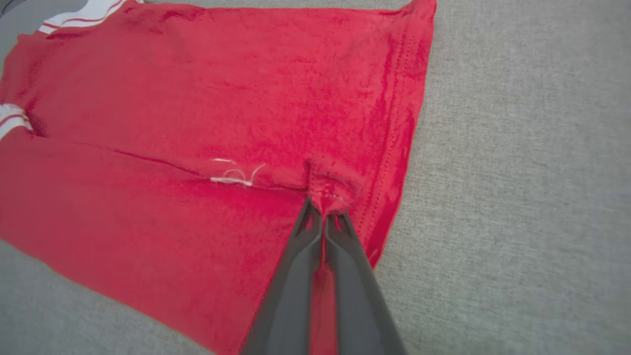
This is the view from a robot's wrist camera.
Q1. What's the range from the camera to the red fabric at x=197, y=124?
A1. Approximately 6.7 inches.

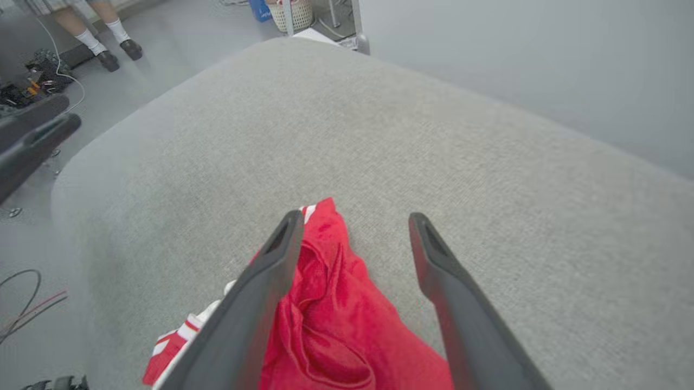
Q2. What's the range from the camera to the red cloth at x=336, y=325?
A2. Approximately 5.9 inches.

